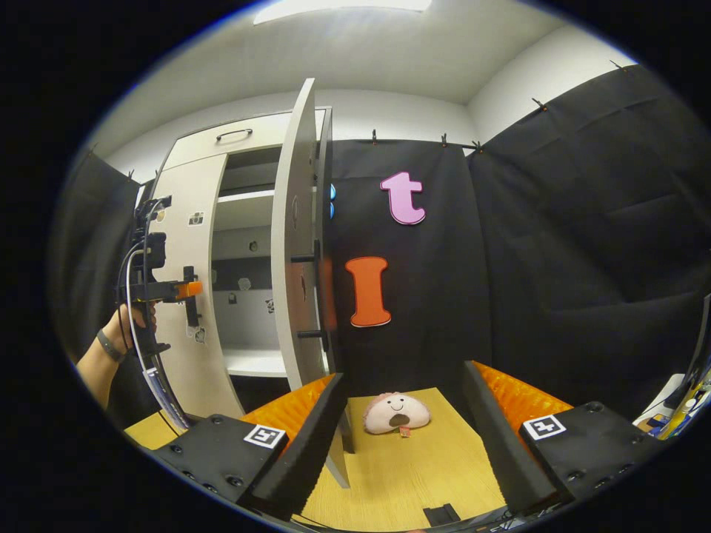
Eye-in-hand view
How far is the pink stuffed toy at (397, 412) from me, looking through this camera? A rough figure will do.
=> 581 mm
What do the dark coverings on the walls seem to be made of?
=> Black fabric or similar sheeting
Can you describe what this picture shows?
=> A fisheye view past two black and orange gripper fingers shows a pale cabinet with an open door, a smiling pink plush toy on a yellowish wooden surface, black-draped walls with colourful letters, and a hand holding a device at the left.
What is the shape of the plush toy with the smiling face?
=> It is roughly a half-moon, with a rounded top and a flatter underside.
